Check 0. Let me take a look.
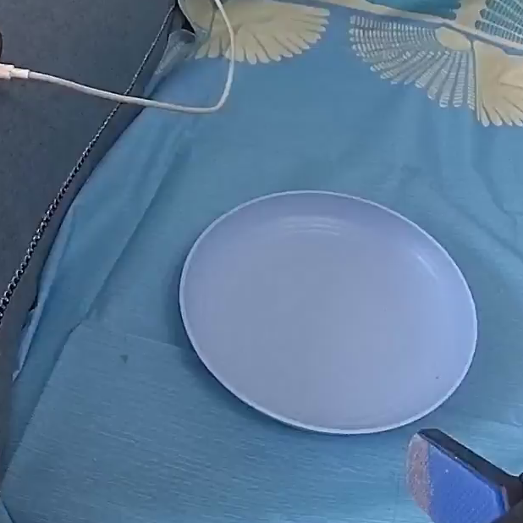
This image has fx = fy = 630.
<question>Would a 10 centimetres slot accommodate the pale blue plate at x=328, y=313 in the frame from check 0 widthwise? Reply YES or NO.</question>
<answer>NO</answer>
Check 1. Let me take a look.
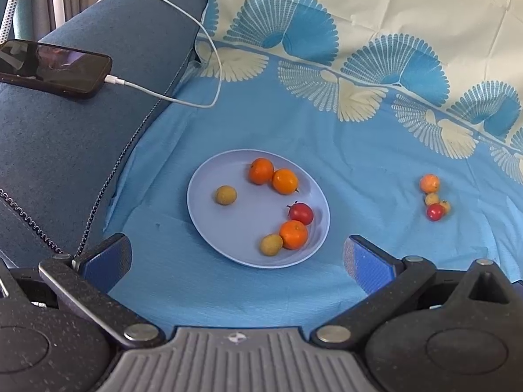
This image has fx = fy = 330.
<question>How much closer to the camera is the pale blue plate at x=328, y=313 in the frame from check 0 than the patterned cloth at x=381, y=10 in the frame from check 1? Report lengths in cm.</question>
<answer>21.1 centimetres</answer>
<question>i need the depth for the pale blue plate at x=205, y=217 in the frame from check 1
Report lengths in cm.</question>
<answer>40.5 centimetres</answer>
